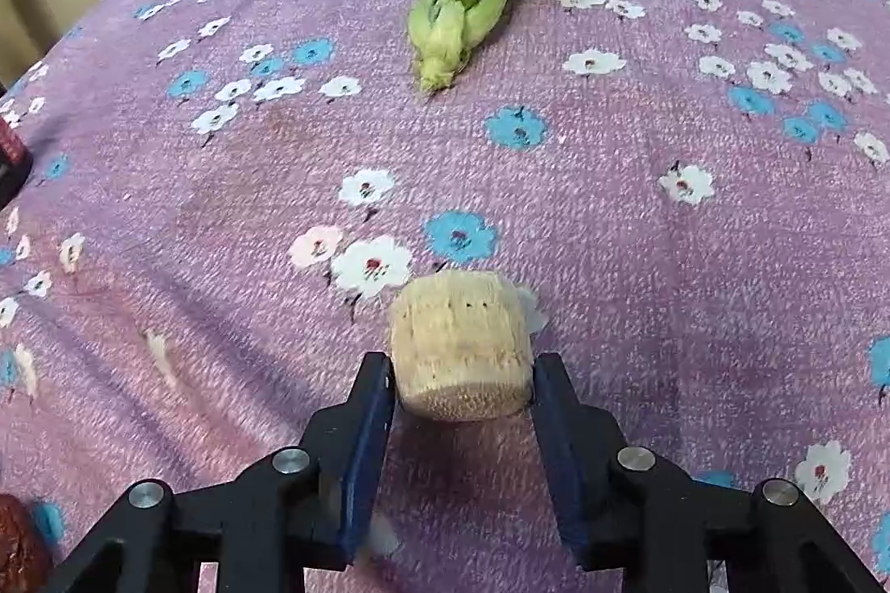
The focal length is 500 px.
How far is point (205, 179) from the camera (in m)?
0.194
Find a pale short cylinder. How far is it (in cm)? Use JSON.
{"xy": [460, 357], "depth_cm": 10.6}
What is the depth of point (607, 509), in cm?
7.0
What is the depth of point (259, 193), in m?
0.184
